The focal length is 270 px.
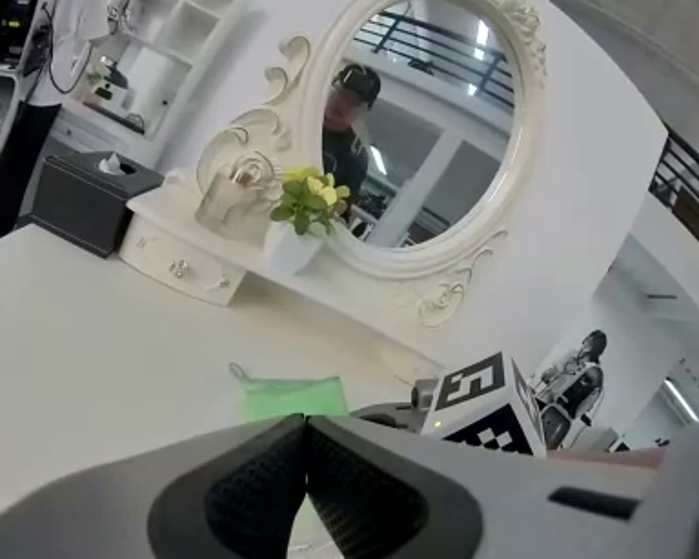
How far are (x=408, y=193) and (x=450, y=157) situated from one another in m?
0.643

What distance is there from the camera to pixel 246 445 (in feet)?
0.244

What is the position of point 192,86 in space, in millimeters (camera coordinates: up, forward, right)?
(1176, 1262, -891)

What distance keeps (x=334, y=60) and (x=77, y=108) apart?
1.556m

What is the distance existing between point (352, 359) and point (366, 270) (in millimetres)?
179

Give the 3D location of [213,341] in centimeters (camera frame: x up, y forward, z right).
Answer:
(-7.7, 30.4, -16.5)

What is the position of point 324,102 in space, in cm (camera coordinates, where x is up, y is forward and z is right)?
(28.2, 39.3, -3.1)

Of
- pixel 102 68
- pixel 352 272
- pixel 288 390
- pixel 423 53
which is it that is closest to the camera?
pixel 288 390

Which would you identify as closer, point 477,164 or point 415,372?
point 415,372

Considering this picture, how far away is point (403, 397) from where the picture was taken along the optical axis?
52.0 cm

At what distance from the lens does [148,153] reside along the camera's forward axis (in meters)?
1.229

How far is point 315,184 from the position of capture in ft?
1.253

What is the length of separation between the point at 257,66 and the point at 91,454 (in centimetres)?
187.6

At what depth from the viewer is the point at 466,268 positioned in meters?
0.656

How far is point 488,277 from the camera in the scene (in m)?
0.694

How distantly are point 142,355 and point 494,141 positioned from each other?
3642 millimetres

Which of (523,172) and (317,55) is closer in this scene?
(317,55)

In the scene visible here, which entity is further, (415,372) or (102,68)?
(102,68)

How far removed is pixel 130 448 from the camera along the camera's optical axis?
13.7 cm

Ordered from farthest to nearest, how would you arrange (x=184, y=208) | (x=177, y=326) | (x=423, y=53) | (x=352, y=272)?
(x=423, y=53)
(x=352, y=272)
(x=184, y=208)
(x=177, y=326)

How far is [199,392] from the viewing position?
22.6 cm

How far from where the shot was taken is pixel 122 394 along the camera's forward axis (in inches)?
6.50

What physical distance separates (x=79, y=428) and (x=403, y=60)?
4.014 meters
